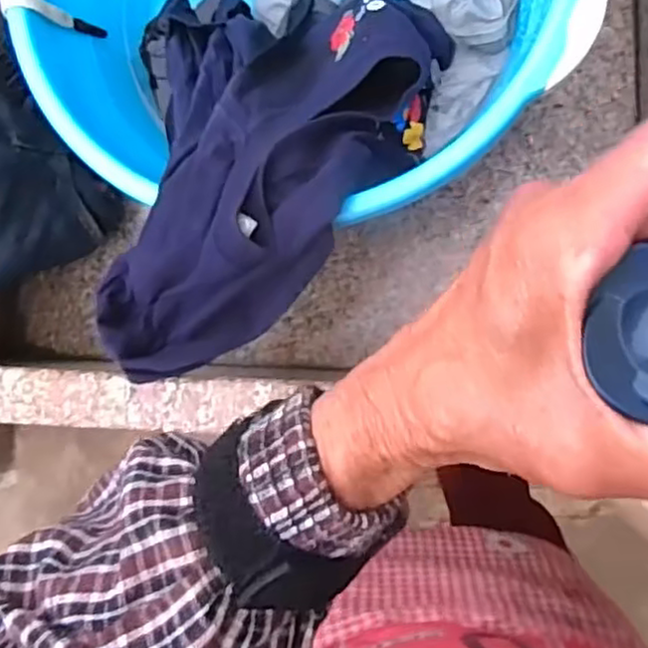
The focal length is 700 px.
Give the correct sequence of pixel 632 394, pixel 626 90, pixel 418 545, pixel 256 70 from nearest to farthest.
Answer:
pixel 632 394 < pixel 256 70 < pixel 626 90 < pixel 418 545

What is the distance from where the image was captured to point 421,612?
51.1 cm

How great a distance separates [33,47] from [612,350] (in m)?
0.509

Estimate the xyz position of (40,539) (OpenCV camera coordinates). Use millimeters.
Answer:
(-96, 71, 258)

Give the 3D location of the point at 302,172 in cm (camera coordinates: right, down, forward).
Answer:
(-1.5, -10.9, 49.0)

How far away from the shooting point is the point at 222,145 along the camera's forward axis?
18.88 inches

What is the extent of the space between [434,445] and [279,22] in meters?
0.537

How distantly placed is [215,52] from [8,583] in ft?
1.414

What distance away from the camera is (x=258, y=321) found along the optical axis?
0.488m

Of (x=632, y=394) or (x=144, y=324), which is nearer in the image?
(x=632, y=394)

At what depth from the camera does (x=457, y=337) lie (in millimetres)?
185

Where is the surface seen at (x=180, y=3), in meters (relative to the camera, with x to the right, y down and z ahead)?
(-0.128, -0.288, 0.608)

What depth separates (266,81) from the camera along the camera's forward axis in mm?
511

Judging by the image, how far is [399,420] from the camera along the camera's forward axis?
0.196 metres

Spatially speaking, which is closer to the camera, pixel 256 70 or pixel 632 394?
pixel 632 394

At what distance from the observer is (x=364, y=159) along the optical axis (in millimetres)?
501

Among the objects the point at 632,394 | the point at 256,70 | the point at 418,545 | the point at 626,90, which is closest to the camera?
the point at 632,394

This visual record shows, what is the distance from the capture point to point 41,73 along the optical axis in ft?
1.727

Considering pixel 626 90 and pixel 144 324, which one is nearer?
pixel 144 324

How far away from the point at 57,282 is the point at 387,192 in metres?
0.397

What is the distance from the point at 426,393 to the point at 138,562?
105mm

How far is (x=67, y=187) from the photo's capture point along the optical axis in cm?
60.8
